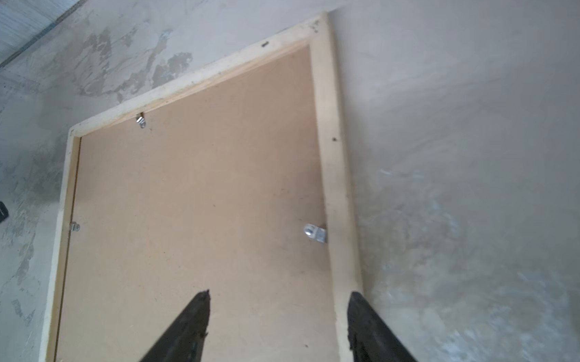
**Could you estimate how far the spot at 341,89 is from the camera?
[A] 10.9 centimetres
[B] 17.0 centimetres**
B

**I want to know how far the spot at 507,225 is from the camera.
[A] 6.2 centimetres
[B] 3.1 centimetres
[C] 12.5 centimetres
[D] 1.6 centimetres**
C

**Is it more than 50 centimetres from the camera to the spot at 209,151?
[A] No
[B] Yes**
A

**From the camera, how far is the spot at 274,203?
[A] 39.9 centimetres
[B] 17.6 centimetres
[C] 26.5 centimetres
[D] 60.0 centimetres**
B

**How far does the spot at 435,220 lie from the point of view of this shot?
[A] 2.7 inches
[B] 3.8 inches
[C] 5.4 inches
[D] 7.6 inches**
C

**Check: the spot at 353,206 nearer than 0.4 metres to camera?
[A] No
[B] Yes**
B

